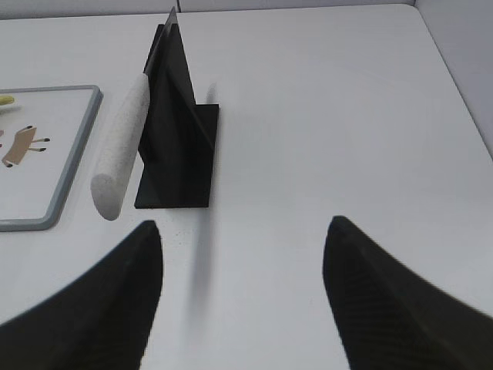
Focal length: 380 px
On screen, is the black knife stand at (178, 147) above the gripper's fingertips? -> Yes
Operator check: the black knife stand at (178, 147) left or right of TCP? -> Left
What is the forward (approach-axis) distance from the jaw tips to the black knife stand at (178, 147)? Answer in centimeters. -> 27.2 cm
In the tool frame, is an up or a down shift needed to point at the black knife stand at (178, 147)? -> Down
